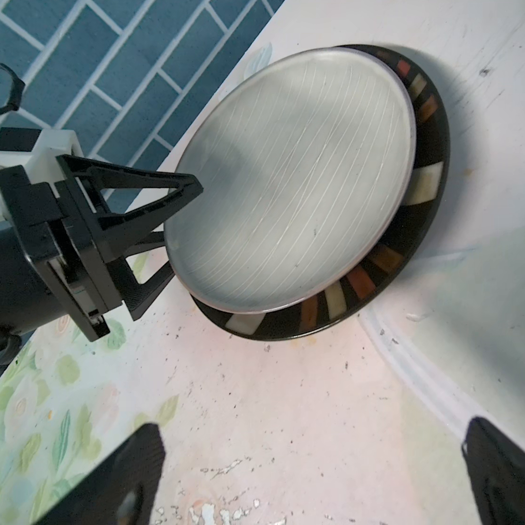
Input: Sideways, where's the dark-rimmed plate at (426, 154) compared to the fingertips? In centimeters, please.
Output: Right 7.4 cm.
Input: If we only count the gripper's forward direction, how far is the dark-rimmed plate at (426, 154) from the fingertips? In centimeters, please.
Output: Roughly 13.5 cm.
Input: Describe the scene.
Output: A pale, round plate with fine lines rests on a darker plate whose rim has brown, red and cream blocks. They sit on a worn, light surface with faded floral patterns, and a black robotic gripper reaches in from the left. Blue tiles with pale grout lines are visible in the upper left.
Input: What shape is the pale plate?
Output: It is round, looking oval from this angle.
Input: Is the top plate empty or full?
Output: Empty.
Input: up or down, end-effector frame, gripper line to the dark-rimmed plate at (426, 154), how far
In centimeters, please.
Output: Up 5.1 cm.
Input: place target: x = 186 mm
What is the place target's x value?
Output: 186 mm
